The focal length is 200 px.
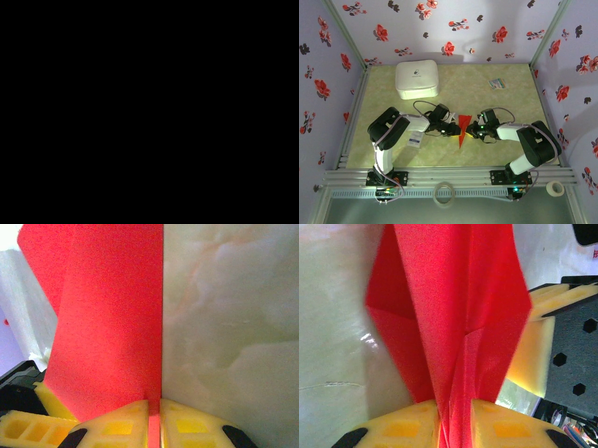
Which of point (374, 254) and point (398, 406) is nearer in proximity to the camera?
point (374, 254)

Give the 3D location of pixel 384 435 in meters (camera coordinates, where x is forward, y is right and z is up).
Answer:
(0.063, -0.020, -0.031)

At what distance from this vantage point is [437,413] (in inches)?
3.26

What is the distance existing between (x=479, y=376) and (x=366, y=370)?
0.048 meters

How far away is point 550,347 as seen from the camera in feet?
0.268

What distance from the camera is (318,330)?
56 mm

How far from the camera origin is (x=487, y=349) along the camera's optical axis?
9.0 cm

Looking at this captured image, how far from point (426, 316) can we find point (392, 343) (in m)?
0.016

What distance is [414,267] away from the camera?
6.6 centimetres

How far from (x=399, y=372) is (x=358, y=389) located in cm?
1.6

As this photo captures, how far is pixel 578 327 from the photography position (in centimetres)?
8.0

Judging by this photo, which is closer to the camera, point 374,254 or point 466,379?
point 374,254

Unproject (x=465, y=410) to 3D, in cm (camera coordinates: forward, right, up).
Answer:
(9.0, 0.7, -3.3)

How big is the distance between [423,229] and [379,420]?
6.6cm

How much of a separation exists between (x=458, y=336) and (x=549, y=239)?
6.62 inches

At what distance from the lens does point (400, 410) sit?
0.254 ft

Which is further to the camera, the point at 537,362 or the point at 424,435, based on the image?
the point at 537,362

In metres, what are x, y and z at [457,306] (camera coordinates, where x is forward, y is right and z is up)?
(0.081, 0.004, 0.012)

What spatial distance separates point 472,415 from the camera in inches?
3.24

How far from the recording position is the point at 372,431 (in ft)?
0.209

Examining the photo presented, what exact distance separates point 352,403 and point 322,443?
1.4 cm
